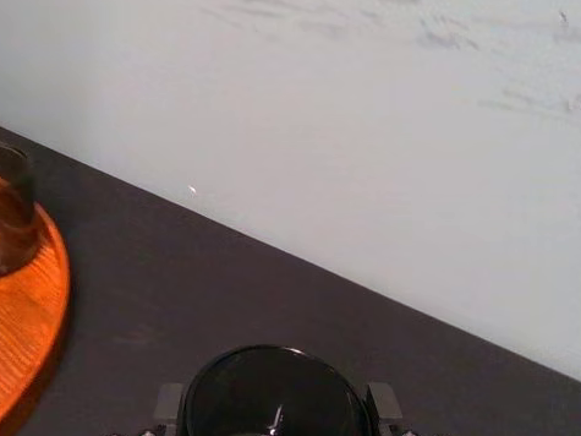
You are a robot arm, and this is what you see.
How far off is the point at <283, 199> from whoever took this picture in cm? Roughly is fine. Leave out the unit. 36
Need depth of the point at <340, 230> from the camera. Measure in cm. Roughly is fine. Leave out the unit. 35
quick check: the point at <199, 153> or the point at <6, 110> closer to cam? point at <199, 153>
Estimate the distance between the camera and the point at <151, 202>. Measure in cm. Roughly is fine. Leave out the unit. 39
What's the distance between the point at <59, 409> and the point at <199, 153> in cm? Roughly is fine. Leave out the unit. 22
